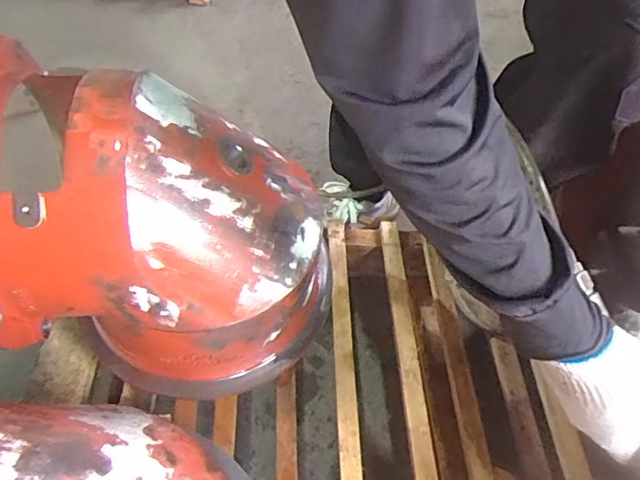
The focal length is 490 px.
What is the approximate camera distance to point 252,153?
21.65 inches

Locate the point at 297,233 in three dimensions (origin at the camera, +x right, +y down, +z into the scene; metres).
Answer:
(-0.026, -0.008, 0.558)

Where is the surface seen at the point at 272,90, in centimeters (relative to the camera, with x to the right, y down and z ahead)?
(-11.8, -37.0, 121.5)

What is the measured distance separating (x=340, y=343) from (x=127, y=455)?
0.37 meters

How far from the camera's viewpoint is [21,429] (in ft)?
1.09

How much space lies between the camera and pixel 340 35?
0.878ft

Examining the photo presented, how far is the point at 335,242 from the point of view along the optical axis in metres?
0.78

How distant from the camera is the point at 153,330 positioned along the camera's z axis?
50.4cm

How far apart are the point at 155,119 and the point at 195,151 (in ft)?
0.16

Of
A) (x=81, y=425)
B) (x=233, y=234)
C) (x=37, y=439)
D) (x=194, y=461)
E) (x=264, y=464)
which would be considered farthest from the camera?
(x=264, y=464)

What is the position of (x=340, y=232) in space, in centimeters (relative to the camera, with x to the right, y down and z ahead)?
(3.2, -1.3, 80.1)

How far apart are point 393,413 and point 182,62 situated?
944mm

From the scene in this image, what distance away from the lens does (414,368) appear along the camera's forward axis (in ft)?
2.23

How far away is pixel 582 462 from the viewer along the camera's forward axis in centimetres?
65.5

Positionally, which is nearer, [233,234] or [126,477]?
[126,477]

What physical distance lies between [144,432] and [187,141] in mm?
269

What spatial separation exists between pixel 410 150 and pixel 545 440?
0.53 metres

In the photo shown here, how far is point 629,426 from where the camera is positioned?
1.167ft

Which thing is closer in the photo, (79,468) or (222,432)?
(79,468)

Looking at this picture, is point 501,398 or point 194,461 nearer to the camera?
point 194,461

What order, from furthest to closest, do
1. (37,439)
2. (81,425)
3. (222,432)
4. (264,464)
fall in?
1. (264,464)
2. (222,432)
3. (81,425)
4. (37,439)

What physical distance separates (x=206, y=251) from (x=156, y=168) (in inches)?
3.63

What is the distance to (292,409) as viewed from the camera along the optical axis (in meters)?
0.64
